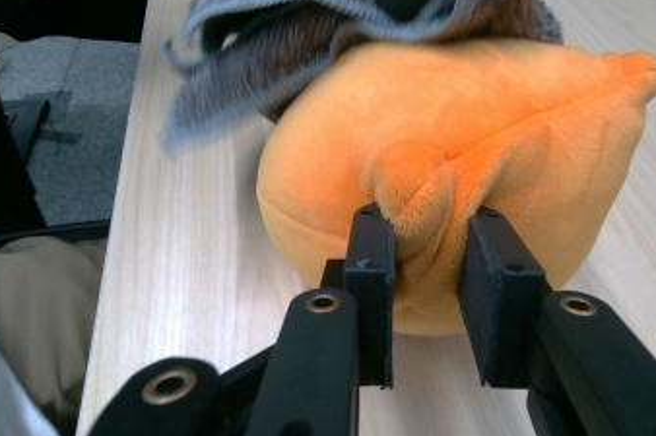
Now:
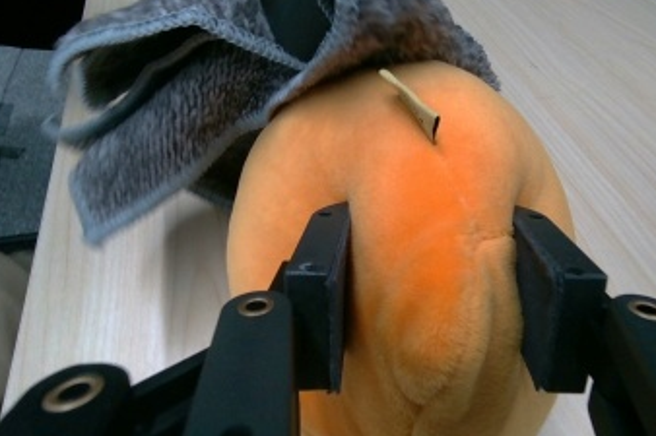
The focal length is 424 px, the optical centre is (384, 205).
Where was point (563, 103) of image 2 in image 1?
hidden
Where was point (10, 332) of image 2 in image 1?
[78, 319]
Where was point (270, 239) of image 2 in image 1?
hidden
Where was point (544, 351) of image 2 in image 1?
on the gripper
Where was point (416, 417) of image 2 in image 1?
out of view
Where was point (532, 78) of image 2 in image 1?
hidden
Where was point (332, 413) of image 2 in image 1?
out of view
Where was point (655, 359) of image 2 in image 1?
on the gripper
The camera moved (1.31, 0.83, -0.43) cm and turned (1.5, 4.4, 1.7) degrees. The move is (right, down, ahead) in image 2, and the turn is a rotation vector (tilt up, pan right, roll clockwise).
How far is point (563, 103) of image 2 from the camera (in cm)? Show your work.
In image 1: hidden, so can't triangulate
Depth ≈ 32.6 cm
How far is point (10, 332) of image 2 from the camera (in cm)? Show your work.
In image 1: (78, 319)
Lens distortion: small
With the camera's turn undone = (78, 319) rotated by (-1.5, -4.4, -1.7) degrees = (27, 349)
Disparity in x = 27 - 10 = 17 px
Pixels from centre = 27 - 384 = -357 px
Depth = (focal length · move right - pixels from centre · move ahead) / disparity = (424 · 1.31 - (-357) · (-0.43)) / 17 = (555.44 - 153.51) / 17 = 401.93 / 17 = 23.6 cm
